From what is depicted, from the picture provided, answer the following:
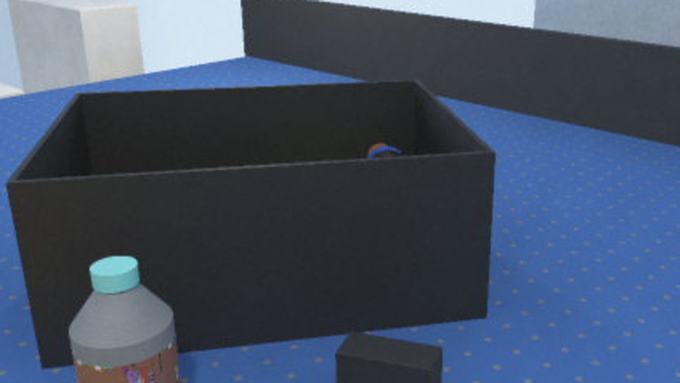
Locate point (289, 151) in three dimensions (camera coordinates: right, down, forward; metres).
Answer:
(-0.061, -0.050, 0.941)

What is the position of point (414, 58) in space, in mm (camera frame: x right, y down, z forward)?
(158, -282, 1572)

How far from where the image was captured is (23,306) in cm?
77.6

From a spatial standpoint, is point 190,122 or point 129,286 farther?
point 190,122

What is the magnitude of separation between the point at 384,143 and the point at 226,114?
0.197 meters

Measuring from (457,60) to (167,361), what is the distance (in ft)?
3.563

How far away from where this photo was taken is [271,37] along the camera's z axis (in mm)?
1887

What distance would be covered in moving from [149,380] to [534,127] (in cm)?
96.3

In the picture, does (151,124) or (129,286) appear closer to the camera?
(129,286)

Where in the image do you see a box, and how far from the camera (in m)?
[388,374], 0.580 m

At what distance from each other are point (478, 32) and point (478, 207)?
2.760 feet

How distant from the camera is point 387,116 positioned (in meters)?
0.942

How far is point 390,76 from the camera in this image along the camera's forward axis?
5.365 ft

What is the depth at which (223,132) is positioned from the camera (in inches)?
36.28

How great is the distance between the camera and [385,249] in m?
0.677

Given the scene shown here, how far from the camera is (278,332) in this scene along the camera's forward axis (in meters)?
0.692

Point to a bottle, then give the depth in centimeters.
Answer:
(127,369), 52.1 centimeters

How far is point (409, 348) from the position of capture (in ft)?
1.940
